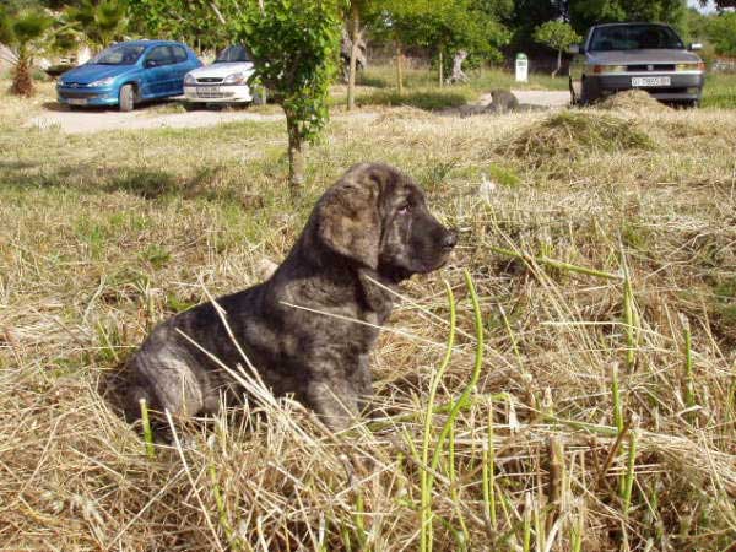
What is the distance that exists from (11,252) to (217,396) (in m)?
2.70

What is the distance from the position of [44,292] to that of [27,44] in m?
23.4

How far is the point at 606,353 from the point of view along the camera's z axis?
3.45m

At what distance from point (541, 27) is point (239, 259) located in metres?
40.2

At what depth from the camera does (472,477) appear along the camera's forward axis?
2621 millimetres

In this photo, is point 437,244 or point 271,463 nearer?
point 271,463

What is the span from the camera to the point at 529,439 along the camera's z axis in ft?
8.45

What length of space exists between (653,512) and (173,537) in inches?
62.9

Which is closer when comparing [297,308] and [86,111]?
[297,308]

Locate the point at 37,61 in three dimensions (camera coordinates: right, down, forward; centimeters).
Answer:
(-1396, -904, 3098)

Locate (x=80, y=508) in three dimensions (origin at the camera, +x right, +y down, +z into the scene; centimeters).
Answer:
(-103, 83, 262)

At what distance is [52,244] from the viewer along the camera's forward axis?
17.7 feet

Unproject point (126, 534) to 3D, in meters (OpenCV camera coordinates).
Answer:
(-0.81, 0.87, 2.48)

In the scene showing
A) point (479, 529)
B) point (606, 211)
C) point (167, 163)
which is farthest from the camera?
point (167, 163)

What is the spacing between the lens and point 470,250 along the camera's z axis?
4816mm

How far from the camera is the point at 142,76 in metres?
20.3

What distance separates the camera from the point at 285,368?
3.03 metres

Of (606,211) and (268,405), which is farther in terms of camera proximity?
(606,211)

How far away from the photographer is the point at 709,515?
7.64ft

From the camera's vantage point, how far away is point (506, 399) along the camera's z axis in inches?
103

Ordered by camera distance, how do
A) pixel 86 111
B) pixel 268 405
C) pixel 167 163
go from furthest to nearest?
pixel 86 111 > pixel 167 163 > pixel 268 405

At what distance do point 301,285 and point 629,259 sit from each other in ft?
7.80

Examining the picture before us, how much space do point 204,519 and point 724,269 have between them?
3.47 meters
